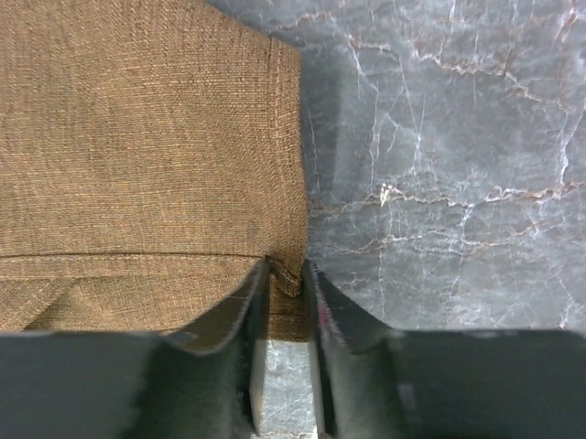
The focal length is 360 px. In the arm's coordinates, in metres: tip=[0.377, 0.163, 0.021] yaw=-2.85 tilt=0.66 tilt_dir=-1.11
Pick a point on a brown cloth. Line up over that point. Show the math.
Brown cloth: pixel (151, 171)
Spot straight below the gripper: (286, 270)
Offset right in the picture: about -0.053 m
Offset up in the picture: about 0.042 m
Picture right, in the arm's axes = (cos(yaw), sin(yaw)) = (cos(-2.85), sin(-2.85)) = (-0.958, -0.287)
Picture up, in the arm's axes = (-sin(yaw), cos(yaw)) = (0.287, -0.958)
Move = offset right * picture right + offset up * picture up = -0.053 * (-0.958, -0.287) + 0.042 * (0.287, -0.958) = (0.063, -0.025) m
Goal = tip + move = (0.377, 0.163) + (0.063, -0.025) = (0.440, 0.138) m
Distance to move = sqrt(0.063^2 + (-0.025)^2) = 0.068 m
Lined up to begin with (within 0.02 m)? 0.068 >= 0.02, so no
